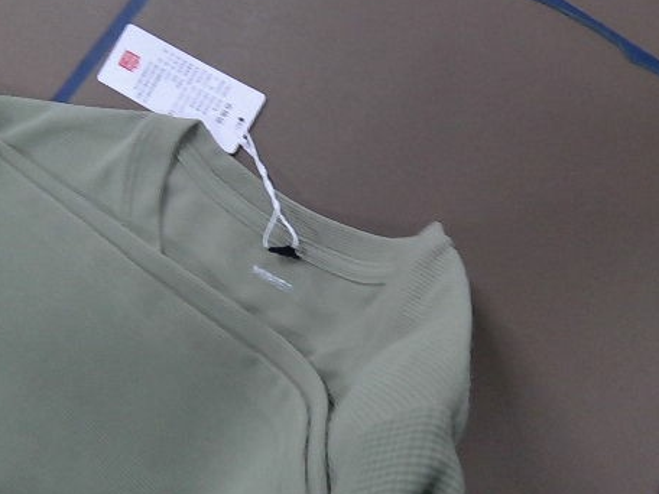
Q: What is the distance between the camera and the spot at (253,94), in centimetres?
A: approx. 38.3 cm
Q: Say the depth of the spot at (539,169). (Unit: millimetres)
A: approx. 358 mm
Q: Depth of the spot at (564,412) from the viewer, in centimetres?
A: approx. 33.9 cm
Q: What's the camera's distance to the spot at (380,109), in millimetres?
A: approx. 374 mm
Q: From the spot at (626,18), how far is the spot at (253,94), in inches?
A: approx. 8.3 in
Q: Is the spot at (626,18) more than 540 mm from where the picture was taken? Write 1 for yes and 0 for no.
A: 0
